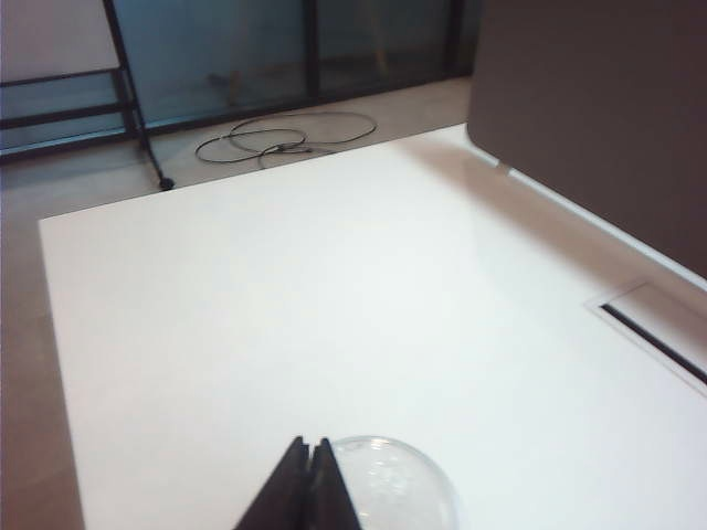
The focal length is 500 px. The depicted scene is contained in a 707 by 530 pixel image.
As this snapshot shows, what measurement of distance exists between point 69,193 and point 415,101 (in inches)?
79.38

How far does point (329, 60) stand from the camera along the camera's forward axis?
2.986 m

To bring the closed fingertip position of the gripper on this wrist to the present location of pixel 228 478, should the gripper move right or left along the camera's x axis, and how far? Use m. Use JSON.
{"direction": "left", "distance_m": 0.101}

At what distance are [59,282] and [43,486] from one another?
0.805m

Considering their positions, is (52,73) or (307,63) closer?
(52,73)

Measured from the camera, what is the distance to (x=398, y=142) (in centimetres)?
96.3

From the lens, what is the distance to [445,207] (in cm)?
78.0

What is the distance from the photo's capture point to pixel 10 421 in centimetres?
128.7

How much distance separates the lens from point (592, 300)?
0.609 metres

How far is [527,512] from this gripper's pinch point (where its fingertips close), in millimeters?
376

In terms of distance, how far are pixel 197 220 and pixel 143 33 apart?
6.916ft

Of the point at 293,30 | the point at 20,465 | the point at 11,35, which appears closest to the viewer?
the point at 20,465

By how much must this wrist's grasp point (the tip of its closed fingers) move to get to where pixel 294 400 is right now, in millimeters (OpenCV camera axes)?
(-54, 95, 391)

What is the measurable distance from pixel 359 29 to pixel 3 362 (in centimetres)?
249.2

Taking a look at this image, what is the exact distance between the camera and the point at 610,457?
0.443 m

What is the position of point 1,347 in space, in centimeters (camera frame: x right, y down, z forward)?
(-105.7, 24.8, 148.5)

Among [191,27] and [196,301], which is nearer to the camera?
[196,301]

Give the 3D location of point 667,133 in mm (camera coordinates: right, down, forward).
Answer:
(363, -154, 595)

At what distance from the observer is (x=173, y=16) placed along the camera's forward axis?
242.7 centimetres

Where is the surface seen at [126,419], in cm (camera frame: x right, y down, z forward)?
(-21.5, 14.4, 46.6)

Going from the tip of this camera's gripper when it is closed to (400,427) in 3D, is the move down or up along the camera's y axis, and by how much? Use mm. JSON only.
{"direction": "down", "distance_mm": 114}

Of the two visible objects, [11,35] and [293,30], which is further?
[293,30]

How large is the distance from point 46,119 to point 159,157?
486mm

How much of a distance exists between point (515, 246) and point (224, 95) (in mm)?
2443

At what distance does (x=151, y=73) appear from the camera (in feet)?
8.230

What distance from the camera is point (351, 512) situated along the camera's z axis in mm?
77

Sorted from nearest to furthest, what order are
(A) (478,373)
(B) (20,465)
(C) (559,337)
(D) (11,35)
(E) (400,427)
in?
1. (E) (400,427)
2. (A) (478,373)
3. (C) (559,337)
4. (B) (20,465)
5. (D) (11,35)
